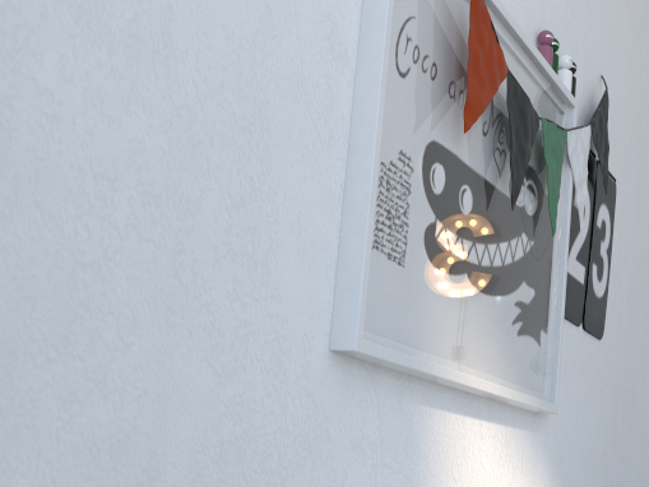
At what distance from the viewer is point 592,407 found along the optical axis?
1968mm

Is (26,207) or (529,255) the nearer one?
(26,207)

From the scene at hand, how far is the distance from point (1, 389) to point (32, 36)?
0.22m

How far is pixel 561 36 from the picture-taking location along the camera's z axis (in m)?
1.79

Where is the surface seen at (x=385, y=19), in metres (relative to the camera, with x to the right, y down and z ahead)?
(0.06, -0.22, 1.13)

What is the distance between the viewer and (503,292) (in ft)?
4.80

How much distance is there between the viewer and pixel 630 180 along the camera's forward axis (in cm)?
223

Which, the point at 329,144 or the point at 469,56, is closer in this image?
the point at 329,144

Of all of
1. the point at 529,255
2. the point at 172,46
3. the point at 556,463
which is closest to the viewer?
the point at 172,46

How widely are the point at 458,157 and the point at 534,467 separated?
0.58m

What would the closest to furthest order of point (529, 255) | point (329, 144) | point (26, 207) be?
1. point (26, 207)
2. point (329, 144)
3. point (529, 255)

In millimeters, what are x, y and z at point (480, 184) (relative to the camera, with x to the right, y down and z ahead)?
(191, -73, 1386)

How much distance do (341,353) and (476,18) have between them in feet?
1.48

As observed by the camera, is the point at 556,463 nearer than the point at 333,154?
No

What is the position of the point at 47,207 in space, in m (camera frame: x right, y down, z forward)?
(-0.18, -0.02, 0.74)

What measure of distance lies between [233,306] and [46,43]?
0.92 feet

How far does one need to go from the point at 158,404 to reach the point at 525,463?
91cm

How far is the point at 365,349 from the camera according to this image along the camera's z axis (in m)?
1.09

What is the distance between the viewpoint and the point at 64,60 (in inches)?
29.9

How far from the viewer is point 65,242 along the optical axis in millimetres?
756

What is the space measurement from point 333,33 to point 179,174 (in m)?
0.29

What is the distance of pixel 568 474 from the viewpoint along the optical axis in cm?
183

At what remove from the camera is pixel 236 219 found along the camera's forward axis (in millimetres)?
940
